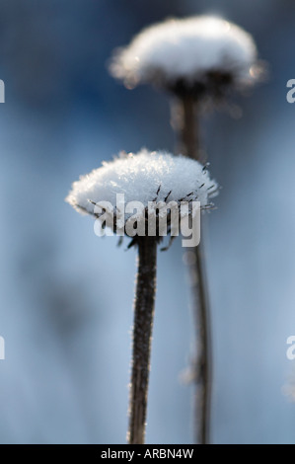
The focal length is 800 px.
Q: Need to know how long the snow-covered seed head at [188, 55] is before moving on.
A: 1.6 in or so.
Q: how far is the snow-covered seed head at [188, 55] from the hairy stem at [197, 280] in real life
A: Around 2.4 in.
Q: From where this photo was taken, how far away is the hairy stem at [197, 280]?
A: 8.5 in, roughly.
